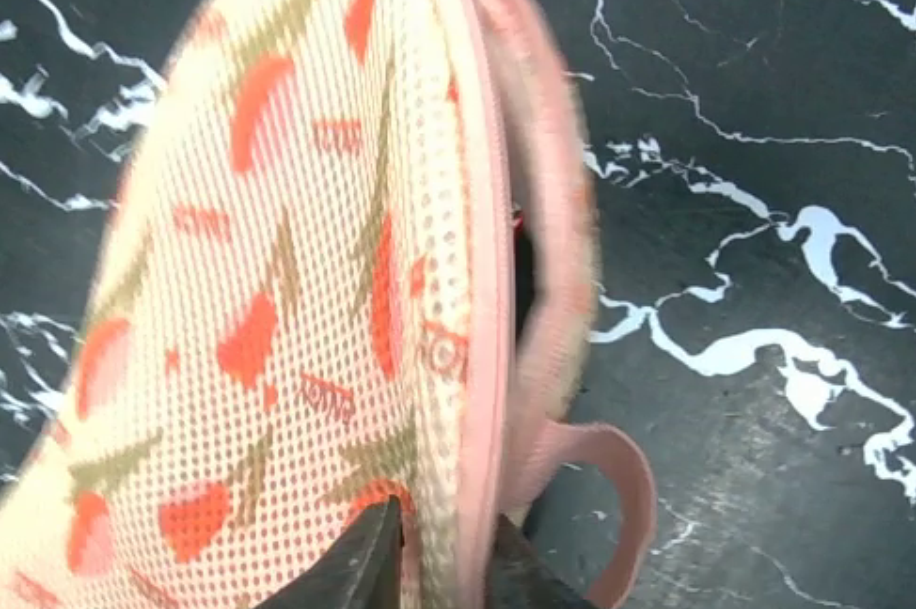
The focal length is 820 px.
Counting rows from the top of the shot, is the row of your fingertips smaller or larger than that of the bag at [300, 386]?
larger
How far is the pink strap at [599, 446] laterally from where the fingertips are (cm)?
4.8 cm right
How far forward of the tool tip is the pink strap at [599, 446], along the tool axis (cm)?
7.7 cm
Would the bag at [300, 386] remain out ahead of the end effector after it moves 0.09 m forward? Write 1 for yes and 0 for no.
0
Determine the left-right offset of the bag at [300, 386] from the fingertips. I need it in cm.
3.0 cm left
